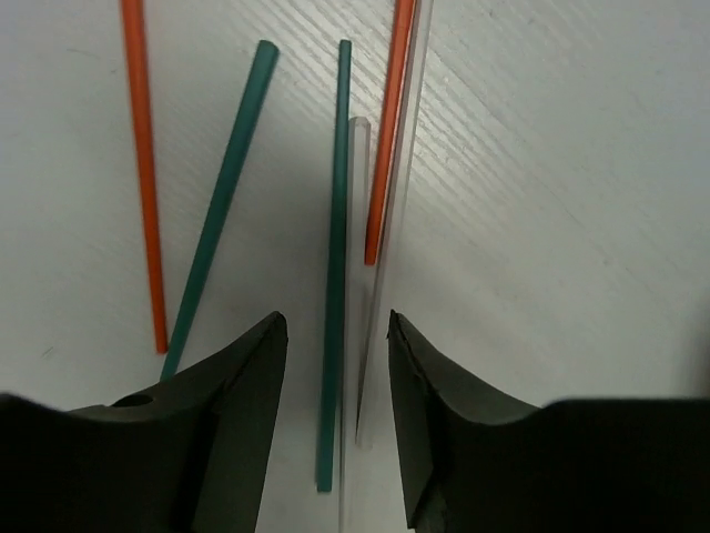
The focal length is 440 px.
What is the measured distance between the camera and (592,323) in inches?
7.46

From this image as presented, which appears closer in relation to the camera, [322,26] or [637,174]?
[322,26]

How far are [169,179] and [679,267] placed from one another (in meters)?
0.21

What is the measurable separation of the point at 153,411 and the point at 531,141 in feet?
0.51

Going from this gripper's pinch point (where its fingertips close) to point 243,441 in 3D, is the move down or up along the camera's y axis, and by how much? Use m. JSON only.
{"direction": "down", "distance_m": 0.018}

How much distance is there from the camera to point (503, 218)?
173 mm

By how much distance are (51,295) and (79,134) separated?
6.4cm

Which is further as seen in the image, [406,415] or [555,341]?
[555,341]

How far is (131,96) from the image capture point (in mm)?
150

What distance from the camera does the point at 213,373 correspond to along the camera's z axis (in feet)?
0.30

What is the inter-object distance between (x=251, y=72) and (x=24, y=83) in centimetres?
7.8

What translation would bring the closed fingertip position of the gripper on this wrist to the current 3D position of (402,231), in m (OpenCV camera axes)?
(0.025, -0.033, 0.022)

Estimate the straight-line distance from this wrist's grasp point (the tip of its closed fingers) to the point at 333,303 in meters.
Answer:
0.03

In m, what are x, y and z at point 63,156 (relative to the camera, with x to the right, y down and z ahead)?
(-0.105, -0.042, 0.155)

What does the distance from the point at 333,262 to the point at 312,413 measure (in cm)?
7.0

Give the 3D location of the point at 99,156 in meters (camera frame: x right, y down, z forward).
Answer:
(-0.093, -0.042, 0.156)

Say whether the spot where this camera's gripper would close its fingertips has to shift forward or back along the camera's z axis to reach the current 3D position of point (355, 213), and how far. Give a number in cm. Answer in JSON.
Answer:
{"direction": "forward", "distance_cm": 1.9}

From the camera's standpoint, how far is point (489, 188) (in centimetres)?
16.9

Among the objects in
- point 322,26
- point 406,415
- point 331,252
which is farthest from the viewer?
point 331,252

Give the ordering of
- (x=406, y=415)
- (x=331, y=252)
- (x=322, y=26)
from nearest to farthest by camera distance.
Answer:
(x=406, y=415) → (x=322, y=26) → (x=331, y=252)

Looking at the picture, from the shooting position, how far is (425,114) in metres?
0.16

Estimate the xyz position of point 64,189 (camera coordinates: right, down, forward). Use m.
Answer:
(-0.107, -0.031, 0.158)

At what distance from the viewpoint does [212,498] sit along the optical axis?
72mm

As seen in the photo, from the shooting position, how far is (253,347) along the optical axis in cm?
10.7

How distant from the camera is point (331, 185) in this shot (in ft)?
0.54

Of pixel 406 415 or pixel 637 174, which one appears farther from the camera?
pixel 637 174

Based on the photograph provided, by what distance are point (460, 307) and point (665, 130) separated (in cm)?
10.4
